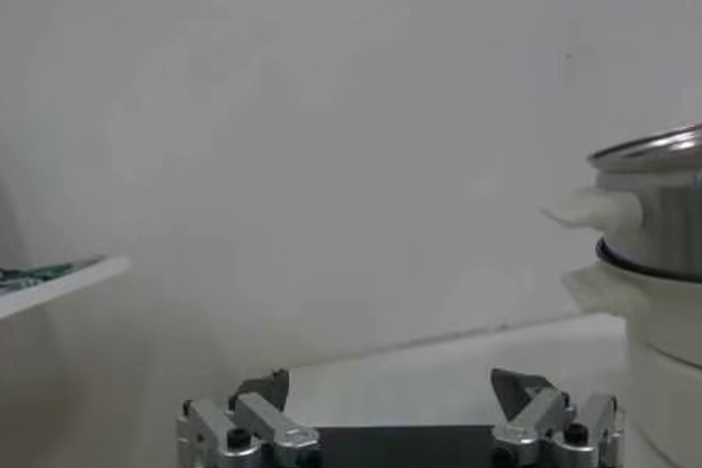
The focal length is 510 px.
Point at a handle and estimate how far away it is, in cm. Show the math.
Pixel: (605, 210)
Opposite edges: (553, 204), (642, 215)
Apparent size = √((642 − 553)² + (215 − 204)²) = 90 px
True size ≈ 5.8 cm
Distance from the camera = focal length × true size ÷ apparent size = 510 × 5.8 ÷ 90 = 32.9 cm
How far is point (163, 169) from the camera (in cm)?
69.4
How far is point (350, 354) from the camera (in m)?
0.714
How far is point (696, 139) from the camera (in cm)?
44.1
